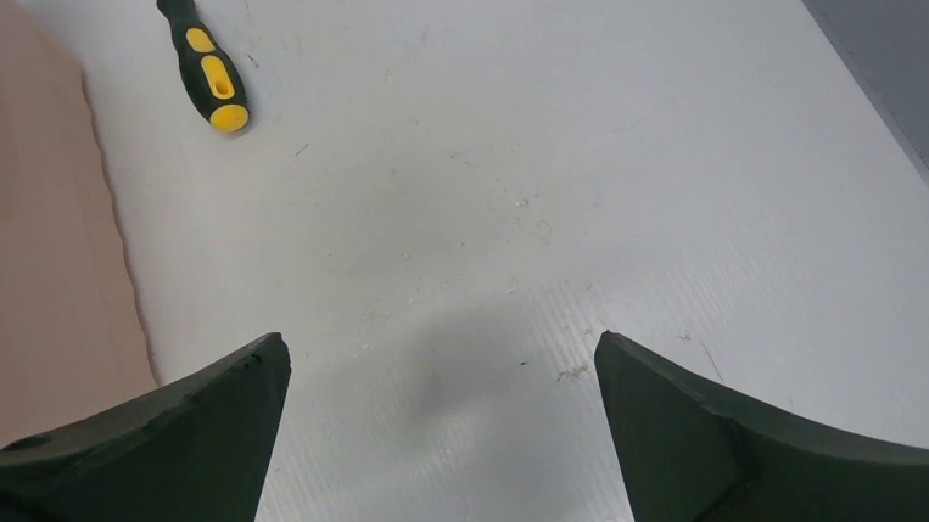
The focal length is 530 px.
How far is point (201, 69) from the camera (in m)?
0.29
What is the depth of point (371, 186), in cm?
29.5
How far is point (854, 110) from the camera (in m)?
0.27
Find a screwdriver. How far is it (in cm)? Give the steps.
Location: (213, 83)
Edges: (180, 69), (220, 48)
Size in pixels = sqrt((220 - 180)**2 + (69 - 48)**2) = 45 px
True size ~ 2.5 cm
Distance = focal length * true size / size in pixels = 530 * 2.5 / 45 = 29.4 cm
